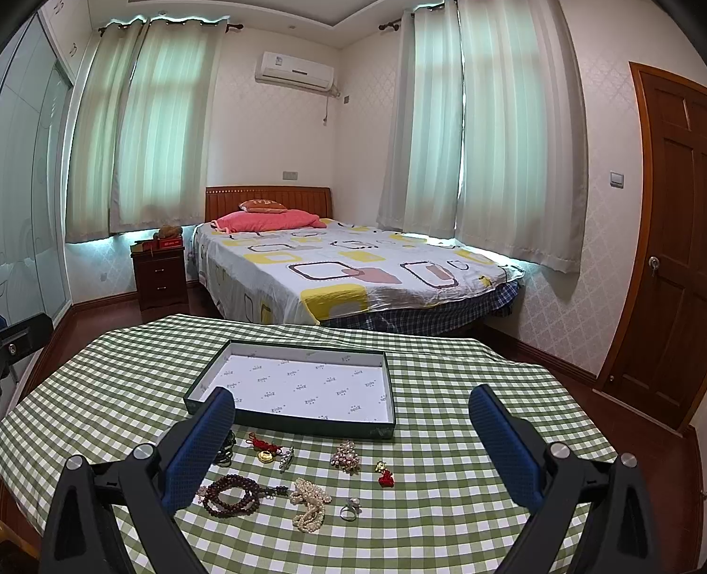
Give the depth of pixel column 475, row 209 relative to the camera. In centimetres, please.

175.2 centimetres.

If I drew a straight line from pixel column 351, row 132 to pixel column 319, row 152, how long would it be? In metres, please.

0.431 metres.

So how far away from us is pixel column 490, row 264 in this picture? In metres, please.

1.547 metres.

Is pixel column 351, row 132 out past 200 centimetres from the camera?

Yes.

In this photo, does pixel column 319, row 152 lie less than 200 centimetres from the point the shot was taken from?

No.

